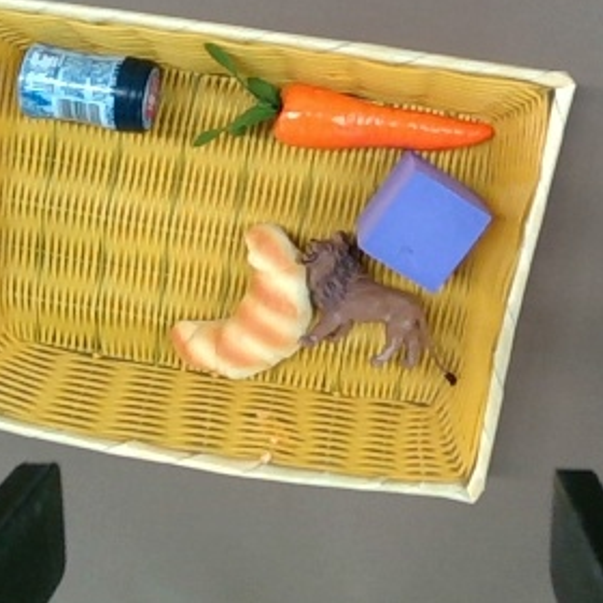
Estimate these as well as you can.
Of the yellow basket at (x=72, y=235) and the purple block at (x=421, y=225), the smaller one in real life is the purple block.
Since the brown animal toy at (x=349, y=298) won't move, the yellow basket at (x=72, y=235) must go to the right in the image to meet it.
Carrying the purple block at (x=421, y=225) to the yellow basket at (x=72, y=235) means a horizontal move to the left in the frame.
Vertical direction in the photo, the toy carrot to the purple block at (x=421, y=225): down.
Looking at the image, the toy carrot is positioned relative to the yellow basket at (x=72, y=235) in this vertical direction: up.
